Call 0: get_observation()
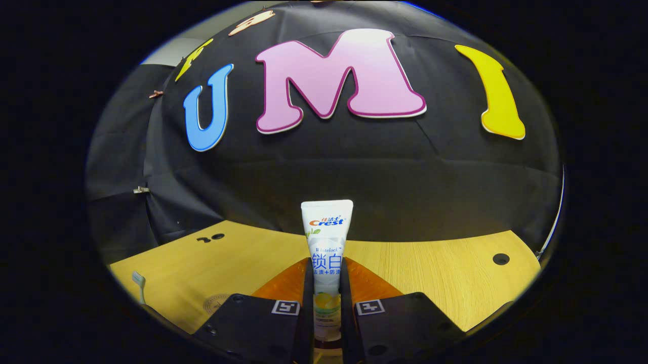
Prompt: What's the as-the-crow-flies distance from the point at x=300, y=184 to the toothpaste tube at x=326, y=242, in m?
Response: 0.277m

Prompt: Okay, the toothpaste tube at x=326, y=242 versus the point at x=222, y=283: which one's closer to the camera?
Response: The toothpaste tube at x=326, y=242

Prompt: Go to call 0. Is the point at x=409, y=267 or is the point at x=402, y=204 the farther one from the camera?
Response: The point at x=402, y=204

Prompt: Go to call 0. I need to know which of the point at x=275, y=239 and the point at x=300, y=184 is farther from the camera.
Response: The point at x=275, y=239

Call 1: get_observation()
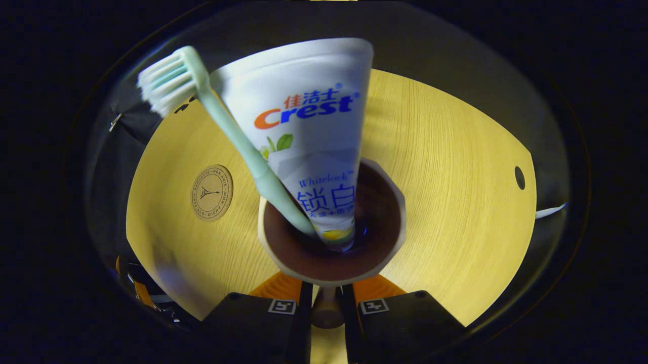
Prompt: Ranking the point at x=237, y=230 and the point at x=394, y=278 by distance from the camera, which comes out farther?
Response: The point at x=237, y=230

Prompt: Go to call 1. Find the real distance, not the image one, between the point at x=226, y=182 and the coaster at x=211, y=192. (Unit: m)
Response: 0.033m

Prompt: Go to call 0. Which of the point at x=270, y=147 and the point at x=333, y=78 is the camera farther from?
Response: The point at x=270, y=147

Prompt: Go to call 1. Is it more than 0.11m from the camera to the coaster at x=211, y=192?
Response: Yes

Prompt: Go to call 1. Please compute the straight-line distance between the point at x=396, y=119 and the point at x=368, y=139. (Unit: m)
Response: 0.064m

